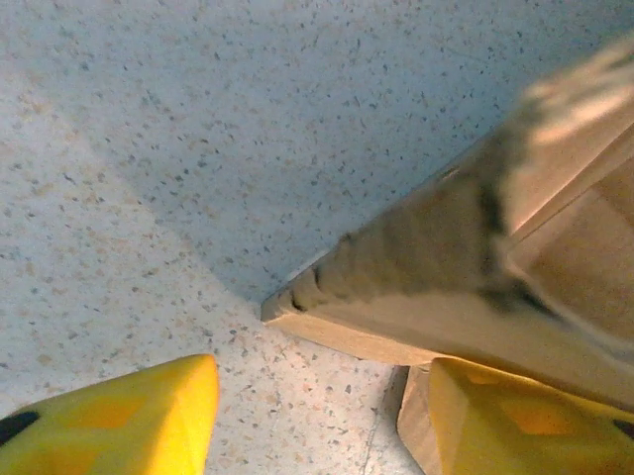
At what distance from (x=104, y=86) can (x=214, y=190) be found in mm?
70

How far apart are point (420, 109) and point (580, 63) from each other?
0.414ft

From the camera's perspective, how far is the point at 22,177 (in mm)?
161

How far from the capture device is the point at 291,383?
166mm

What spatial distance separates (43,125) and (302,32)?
0.133 meters

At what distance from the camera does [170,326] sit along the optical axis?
0.161m

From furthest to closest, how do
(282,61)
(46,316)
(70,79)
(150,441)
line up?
(282,61) → (70,79) → (46,316) → (150,441)

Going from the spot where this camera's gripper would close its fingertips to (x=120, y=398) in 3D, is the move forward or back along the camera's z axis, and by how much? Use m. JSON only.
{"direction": "back", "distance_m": 0.023}

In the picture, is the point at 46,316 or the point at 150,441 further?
the point at 46,316

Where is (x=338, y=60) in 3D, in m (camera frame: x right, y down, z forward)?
(0.011, -0.095, 0.206)

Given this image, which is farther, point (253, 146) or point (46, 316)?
point (253, 146)

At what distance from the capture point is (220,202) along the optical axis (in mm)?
177

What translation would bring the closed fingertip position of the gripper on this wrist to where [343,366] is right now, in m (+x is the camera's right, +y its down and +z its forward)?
(0.010, 0.024, 0.079)

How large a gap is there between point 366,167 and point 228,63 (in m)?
0.087

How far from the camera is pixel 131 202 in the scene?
16.8 centimetres

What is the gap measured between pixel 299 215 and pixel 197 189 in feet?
0.158

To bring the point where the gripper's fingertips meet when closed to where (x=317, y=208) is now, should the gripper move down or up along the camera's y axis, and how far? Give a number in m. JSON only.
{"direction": "up", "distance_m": 0.048}

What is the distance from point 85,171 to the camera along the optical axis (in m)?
0.167

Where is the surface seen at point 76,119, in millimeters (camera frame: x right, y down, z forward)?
(-107, -53, 171)

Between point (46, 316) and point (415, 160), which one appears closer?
point (46, 316)

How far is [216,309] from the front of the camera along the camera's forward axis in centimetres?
16.6

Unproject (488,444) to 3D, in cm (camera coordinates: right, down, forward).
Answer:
(2.8, 3.4, 6.3)

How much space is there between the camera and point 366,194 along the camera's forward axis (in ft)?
0.634

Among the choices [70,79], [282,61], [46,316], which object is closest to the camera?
[46,316]

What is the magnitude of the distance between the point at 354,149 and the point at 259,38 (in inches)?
3.02

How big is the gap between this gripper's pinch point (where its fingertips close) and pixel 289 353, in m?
0.079

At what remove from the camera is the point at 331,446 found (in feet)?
0.538
